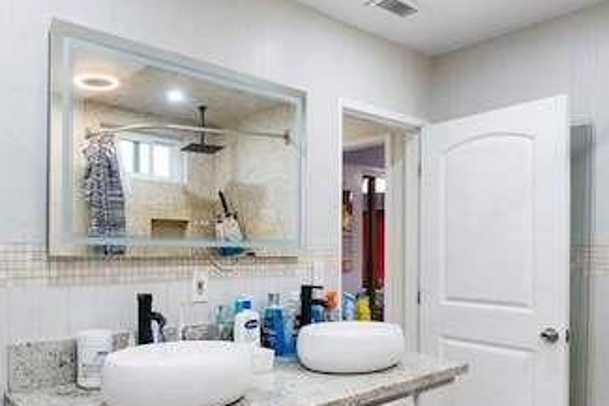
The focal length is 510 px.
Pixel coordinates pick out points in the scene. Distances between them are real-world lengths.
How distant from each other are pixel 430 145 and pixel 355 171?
219 cm

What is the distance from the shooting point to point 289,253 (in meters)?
2.18

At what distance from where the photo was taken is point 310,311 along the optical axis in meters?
2.05

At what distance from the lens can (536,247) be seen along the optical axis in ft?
8.44

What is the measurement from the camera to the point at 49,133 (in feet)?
4.71

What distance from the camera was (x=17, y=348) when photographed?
4.29 ft

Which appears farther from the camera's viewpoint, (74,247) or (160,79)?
(160,79)

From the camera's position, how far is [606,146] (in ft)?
8.68

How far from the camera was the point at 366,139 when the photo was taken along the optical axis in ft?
11.2

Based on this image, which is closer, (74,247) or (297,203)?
(74,247)

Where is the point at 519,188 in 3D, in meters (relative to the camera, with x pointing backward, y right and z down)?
(-2.66, 0.95, -0.05)

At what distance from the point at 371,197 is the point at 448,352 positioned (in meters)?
2.23

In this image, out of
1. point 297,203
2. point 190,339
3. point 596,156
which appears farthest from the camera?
point 596,156

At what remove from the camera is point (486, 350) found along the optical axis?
270 cm

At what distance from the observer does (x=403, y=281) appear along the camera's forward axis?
311cm

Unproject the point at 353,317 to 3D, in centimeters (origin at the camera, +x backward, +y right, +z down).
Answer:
(-233, 20, 51)

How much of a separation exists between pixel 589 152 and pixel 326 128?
1186mm

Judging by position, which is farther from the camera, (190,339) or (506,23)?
(506,23)

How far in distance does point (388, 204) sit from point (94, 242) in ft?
6.62

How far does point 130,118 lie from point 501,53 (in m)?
2.08

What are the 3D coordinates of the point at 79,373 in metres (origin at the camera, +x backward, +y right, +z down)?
(-1.37, -0.67, 0.51)

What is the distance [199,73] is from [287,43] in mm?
552

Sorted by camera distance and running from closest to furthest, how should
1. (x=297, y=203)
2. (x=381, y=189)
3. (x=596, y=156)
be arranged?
(x=297, y=203) → (x=596, y=156) → (x=381, y=189)
